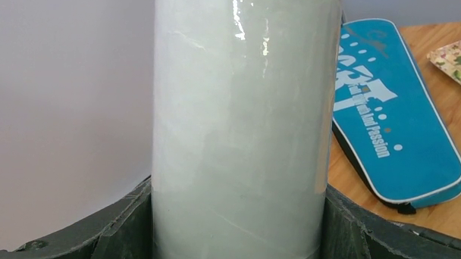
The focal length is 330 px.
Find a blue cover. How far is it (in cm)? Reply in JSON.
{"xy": [392, 135], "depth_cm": 46.1}
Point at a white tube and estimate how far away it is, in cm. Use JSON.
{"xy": [247, 29], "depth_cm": 8.4}
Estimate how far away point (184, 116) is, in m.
0.09
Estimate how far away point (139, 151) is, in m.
0.70
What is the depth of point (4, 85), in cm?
54.3
